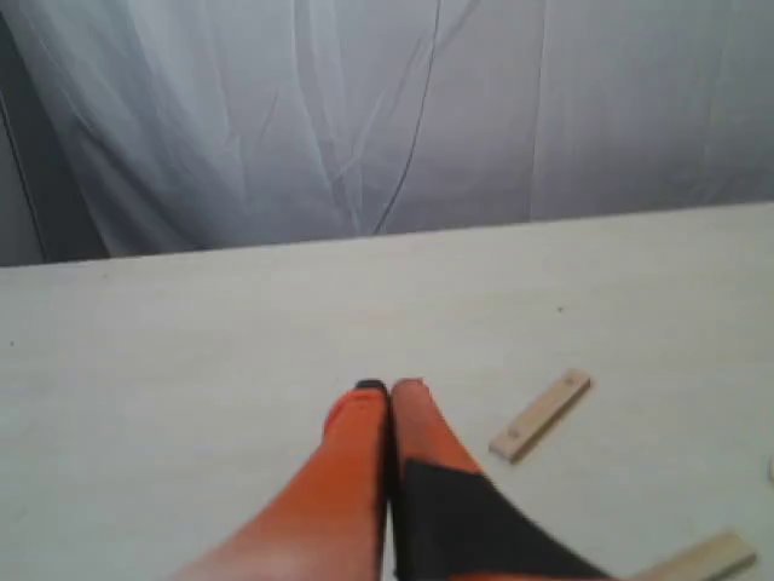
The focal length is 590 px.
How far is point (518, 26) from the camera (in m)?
0.75
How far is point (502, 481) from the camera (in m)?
0.37
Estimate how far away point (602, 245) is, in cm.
68.2
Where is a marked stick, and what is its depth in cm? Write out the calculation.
Location: (539, 415)
Edges: (530, 404), (552, 426)
Apparent size = sqrt((552 - 530)^2 + (426 - 404)^2) = 31 px
Real size ≈ 2.2 cm
Distance from the camera = focal length * real size / apparent size = 590 * 2.2 / 31 = 41.9 cm
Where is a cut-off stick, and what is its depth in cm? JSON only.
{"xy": [702, 559], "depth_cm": 32.1}
